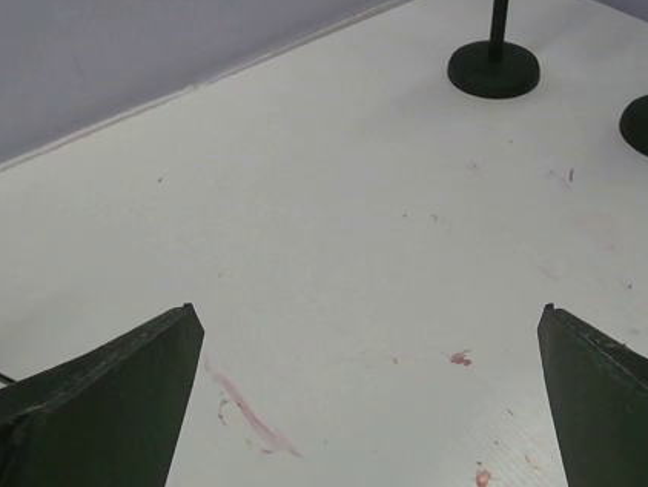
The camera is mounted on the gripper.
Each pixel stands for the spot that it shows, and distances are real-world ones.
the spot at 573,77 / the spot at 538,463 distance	484 mm.
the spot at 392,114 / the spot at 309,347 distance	311 mm.
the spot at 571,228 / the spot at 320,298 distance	236 mm.
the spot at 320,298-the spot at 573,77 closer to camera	The spot at 320,298.
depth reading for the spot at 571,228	524 mm.
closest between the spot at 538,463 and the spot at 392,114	The spot at 538,463.
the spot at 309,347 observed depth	468 mm.
